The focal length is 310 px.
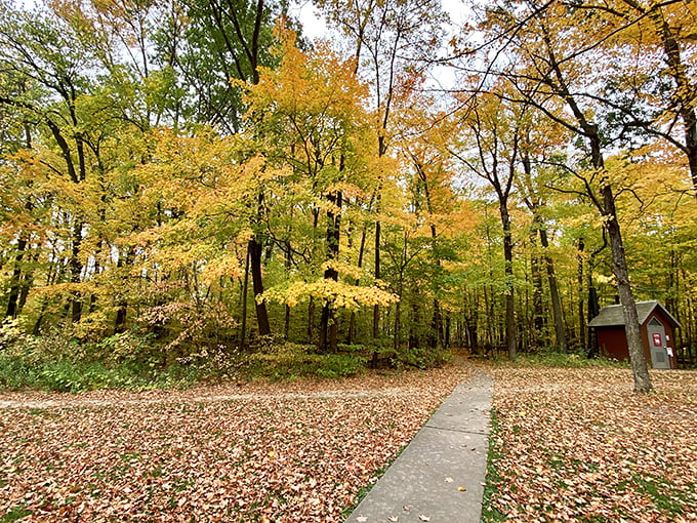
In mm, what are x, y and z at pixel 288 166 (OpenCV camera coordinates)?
(-1729, -2734, 8836)

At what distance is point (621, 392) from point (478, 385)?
3.06 m

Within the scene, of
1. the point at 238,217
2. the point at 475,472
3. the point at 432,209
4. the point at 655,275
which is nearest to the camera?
the point at 475,472

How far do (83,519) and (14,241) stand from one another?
1465 centimetres

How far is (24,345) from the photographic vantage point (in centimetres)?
902

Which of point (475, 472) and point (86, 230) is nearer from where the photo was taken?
point (475, 472)

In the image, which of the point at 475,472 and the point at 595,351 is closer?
the point at 475,472

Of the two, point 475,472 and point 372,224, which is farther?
point 372,224

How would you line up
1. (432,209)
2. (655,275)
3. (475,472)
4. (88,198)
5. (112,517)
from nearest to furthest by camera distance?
(112,517) < (475,472) < (88,198) < (432,209) < (655,275)

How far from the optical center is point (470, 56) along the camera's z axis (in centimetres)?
402

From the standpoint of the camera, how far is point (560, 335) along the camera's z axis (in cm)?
1474

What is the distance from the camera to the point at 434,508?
112 inches

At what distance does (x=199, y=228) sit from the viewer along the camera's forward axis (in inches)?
329

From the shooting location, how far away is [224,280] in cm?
1352

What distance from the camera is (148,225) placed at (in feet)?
35.2

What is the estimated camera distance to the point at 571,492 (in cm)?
306

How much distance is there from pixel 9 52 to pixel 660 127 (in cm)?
1876

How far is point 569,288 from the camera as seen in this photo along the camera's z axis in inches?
785

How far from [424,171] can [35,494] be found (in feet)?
46.0

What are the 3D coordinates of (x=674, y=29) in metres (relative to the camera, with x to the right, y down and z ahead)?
(5.53, -3.93, 5.19)

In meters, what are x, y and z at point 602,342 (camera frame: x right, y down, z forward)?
(11.83, 3.75, 14.30)

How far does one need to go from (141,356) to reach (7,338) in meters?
3.82

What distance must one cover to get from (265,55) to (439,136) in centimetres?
745
